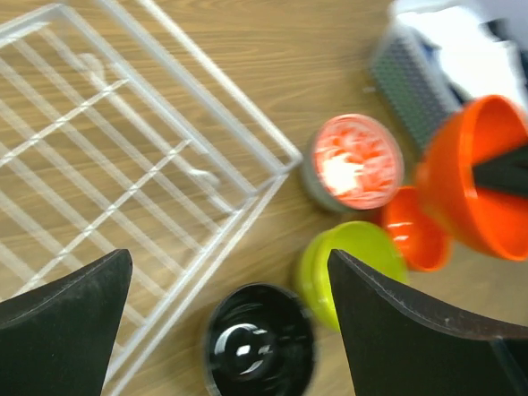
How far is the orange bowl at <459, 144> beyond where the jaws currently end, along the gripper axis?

3.4 in.

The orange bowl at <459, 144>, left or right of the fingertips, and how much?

Best guess: 5.4 in to the right.

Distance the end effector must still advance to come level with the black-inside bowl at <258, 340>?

Something like 1.7 in.

